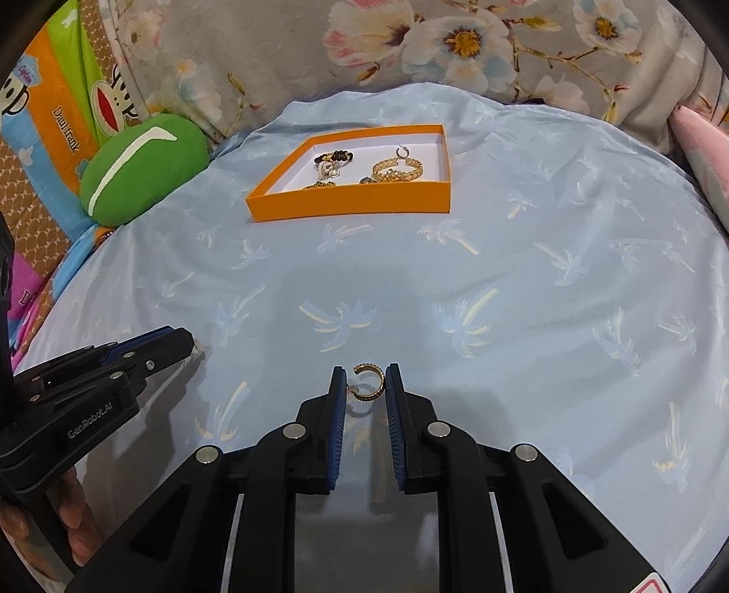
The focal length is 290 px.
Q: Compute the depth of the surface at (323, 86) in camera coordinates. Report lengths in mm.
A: The camera is 476 mm from the surface at (323, 86).
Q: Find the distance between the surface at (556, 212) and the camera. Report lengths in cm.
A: That's 22 cm.
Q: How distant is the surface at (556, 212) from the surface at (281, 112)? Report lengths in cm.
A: Looks like 58 cm.
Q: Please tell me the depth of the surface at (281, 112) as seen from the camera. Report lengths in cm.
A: The camera is 52 cm from the surface at (281, 112).
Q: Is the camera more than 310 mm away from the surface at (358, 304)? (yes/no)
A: No
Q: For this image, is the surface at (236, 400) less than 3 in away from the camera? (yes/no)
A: No
